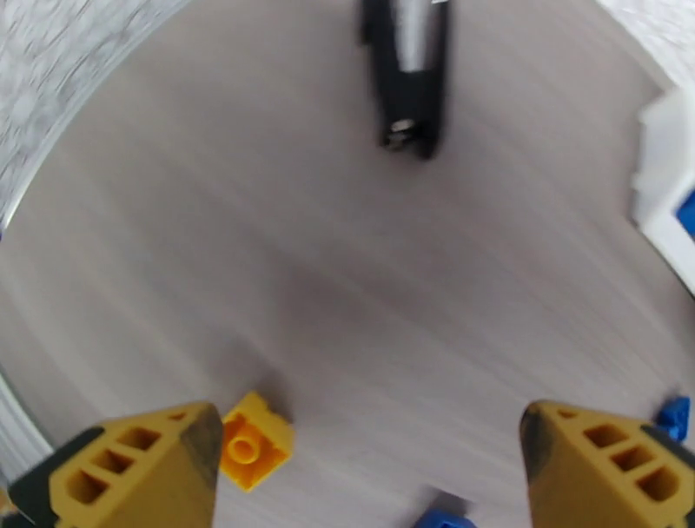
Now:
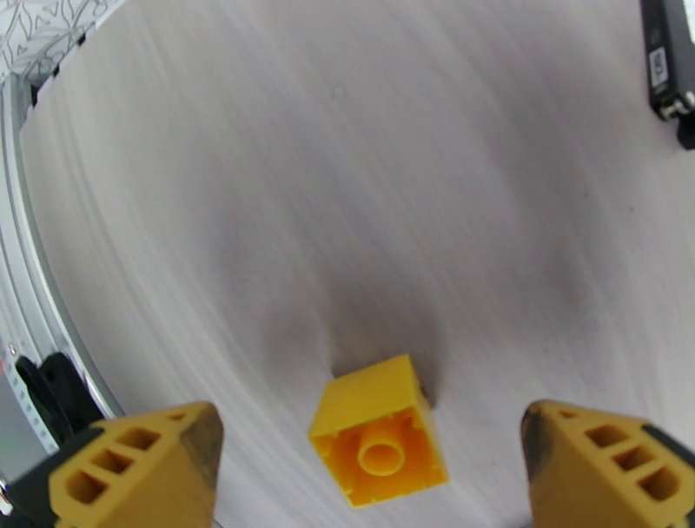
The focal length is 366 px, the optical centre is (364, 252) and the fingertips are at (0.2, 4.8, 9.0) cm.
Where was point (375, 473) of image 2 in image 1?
[244, 462]
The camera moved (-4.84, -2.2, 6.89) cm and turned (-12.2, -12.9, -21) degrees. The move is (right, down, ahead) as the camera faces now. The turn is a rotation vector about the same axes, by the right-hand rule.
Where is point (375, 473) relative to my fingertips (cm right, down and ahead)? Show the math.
Same point in image 1: (244, 462)
Lens distortion: small
With the camera's turn undone = (244, 462) rotated by (12.2, 12.9, 21) degrees = (290, 327)
Disparity in y = 327 − 473 = -146 px
Pixels from centre = 327 − 252 = 75 px
Depth = (focal length × move down − pixels from centre × move ahead) ÷ disparity = (366 × (-2.2) − 75 × 6.89) ÷ (-146) = (-805.2 − 516.75) ÷ (-146) = -1321.95 ÷ (-146) = 9.1 cm
Right of the camera ≈ 0.3 cm
Down from the camera ≈ 6.4 cm
Offset = (right, down, depth) − fingertips = (0.3, 6.4, 9.1) − (0.2, 4.8, 9.0) = (0.1, 1.6, 0.1) cm
Would closing now pinch that exact spot? maybe
